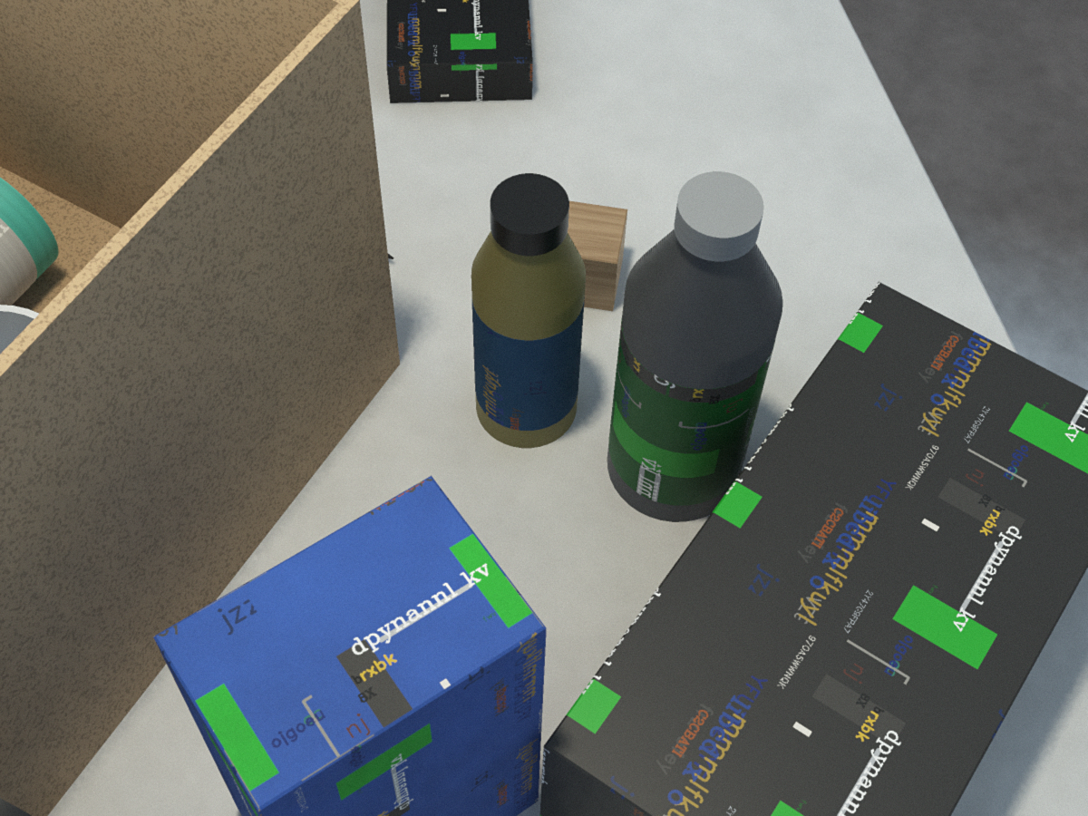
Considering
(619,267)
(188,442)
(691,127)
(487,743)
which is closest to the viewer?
(487,743)

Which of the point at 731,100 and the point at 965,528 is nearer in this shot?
the point at 965,528

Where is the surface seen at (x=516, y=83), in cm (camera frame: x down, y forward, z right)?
(-16.8, 77.4, -1.4)

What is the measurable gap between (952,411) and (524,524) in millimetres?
187

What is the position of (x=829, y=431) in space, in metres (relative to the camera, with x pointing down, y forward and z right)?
(0.009, 0.575, 0.110)

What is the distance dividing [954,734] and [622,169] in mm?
356

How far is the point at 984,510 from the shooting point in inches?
21.95

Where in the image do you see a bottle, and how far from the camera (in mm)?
(528, 315), 586 mm

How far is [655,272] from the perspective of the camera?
54.5 cm

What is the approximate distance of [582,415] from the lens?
680 millimetres

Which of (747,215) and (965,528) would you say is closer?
(747,215)

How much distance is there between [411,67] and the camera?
29.93 inches

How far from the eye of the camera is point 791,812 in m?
0.49

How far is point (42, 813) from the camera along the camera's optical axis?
1.877 feet

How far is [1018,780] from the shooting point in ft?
1.94

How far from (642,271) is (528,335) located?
0.208 feet

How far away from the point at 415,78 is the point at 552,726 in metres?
0.35

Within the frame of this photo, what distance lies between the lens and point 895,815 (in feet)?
1.62
